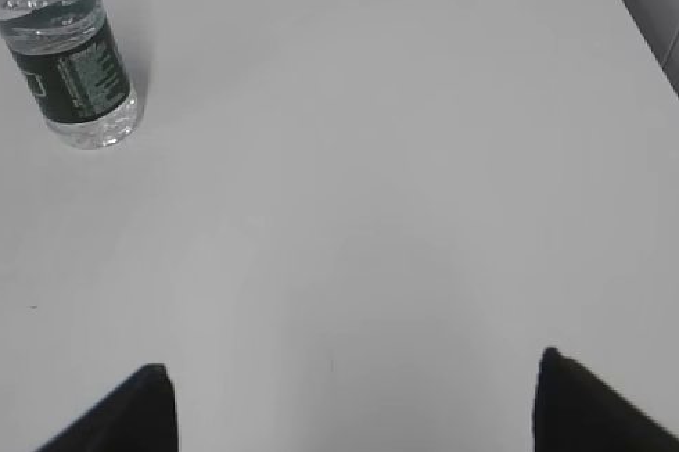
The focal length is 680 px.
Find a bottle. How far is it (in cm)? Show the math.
Location: (65, 56)
Edge pixels: (13, 59), (110, 22)
Apparent size = √((110 - 13)² + (59 - 22)²) = 104 px
Actual size ≈ 5.9 cm
Depth = focal length × actual size / apparent size = 680 × 5.9 / 104 = 38.6 cm
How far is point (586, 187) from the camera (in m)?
0.437
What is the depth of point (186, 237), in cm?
41.5
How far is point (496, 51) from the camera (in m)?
0.515
